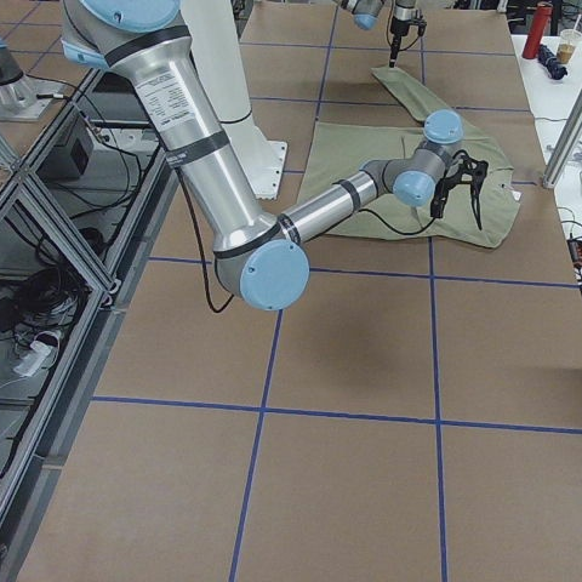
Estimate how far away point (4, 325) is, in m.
1.95
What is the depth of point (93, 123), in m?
1.90
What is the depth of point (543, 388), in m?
1.05
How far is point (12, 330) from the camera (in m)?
1.93
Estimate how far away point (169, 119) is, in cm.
60.5
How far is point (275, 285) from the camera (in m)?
0.70
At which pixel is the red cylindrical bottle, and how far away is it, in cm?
(538, 27), 195.7 cm
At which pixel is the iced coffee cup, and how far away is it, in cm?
(566, 44), 203.9 cm
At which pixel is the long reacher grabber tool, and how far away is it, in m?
(581, 155), 1.674 m
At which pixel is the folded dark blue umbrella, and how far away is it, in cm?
(547, 57), 202.4 cm
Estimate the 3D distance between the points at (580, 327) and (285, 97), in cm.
130.7
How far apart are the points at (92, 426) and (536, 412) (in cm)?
99.6
